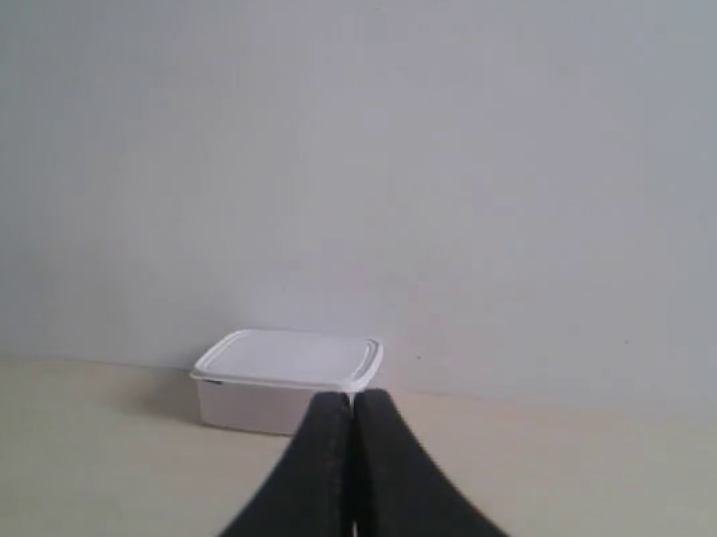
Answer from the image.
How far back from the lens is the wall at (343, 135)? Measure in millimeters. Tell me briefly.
It's about 693 mm away.
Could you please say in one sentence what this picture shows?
A white, lidded rectangular container sits on a light tan surface in front of a plain pale wall, with dark gripper fingers at the bottom of the view.
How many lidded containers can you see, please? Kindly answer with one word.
One
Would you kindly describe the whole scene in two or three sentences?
The scene is sparse, with a plain greyish wall behind a smooth, light tan surface. A white rectangular box with a lid rests on the surface near the wall, a little left of the middle. Dark, pointed gripper fingers reach in from the bottom edge, partly in front of the box.
